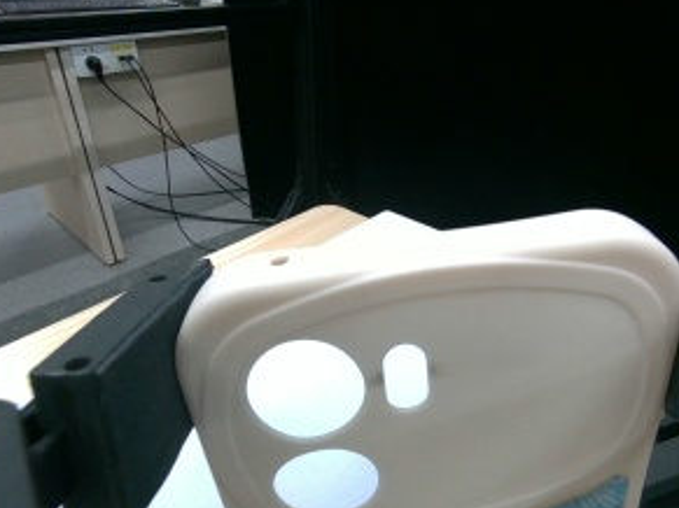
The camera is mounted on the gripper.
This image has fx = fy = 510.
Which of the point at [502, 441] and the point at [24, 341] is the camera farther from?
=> the point at [24, 341]
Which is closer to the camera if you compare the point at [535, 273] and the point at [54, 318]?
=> the point at [535, 273]
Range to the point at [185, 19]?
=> 113.2 centimetres
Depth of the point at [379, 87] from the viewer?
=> 125.0 centimetres
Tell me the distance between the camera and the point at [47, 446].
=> 6.5 centimetres
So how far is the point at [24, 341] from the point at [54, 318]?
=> 118.4 centimetres
